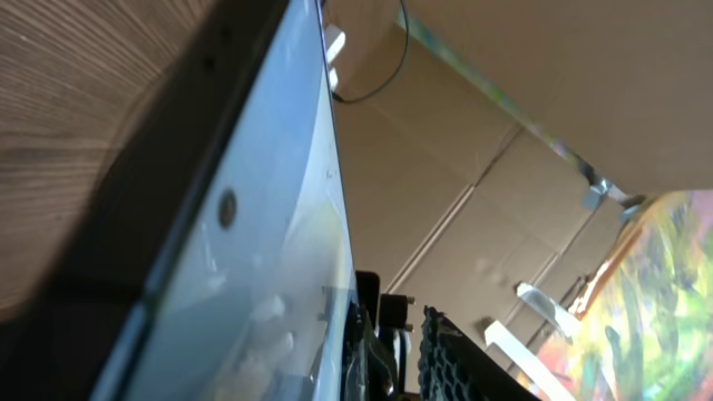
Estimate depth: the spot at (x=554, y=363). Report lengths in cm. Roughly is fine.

Measured from the camera, the spot at (x=554, y=363) is 102 centimetres away.

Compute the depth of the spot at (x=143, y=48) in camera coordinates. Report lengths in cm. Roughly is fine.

The range from the camera to the spot at (x=143, y=48) is 26 centimetres.

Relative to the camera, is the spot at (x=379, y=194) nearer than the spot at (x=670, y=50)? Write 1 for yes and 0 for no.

0

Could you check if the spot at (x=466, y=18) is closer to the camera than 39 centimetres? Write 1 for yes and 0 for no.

0

